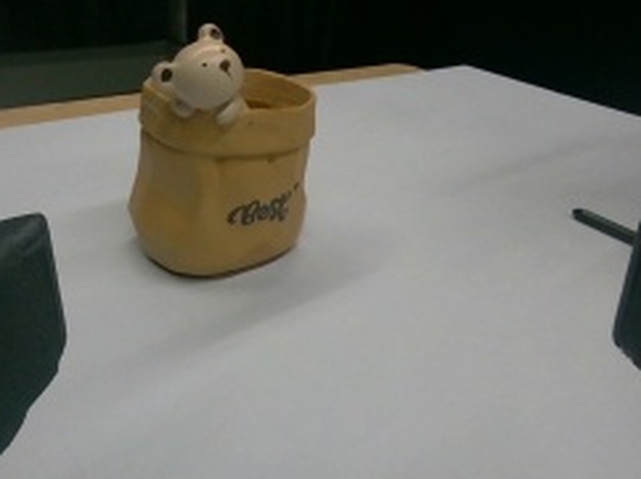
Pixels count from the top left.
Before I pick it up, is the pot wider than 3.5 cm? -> yes
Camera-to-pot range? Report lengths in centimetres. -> about 24.0 cm
